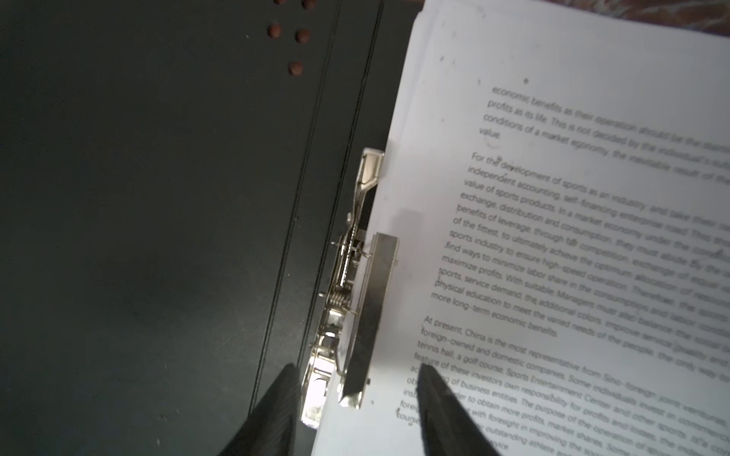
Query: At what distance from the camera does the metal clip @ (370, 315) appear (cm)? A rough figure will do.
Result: I'd estimate 11 centimeters.
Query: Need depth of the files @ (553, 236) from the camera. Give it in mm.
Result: The files @ (553, 236) sits about 114 millimeters away.
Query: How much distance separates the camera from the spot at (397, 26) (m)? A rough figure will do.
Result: The depth is 0.12 meters.
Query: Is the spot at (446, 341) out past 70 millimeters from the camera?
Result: yes
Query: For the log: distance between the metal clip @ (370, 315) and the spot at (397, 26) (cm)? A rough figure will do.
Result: About 12 centimeters apart.
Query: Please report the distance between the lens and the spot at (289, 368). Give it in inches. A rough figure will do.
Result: 4 inches, roughly.
